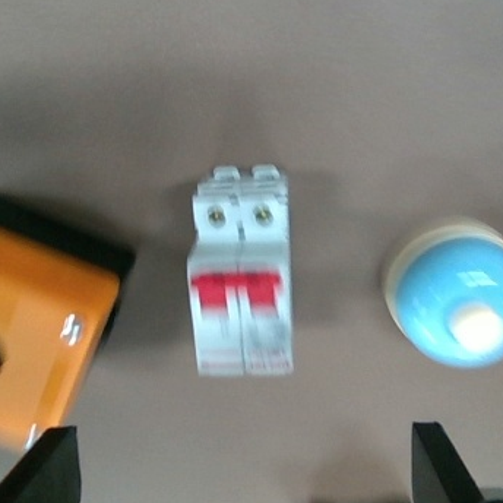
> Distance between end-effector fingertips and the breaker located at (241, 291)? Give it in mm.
51
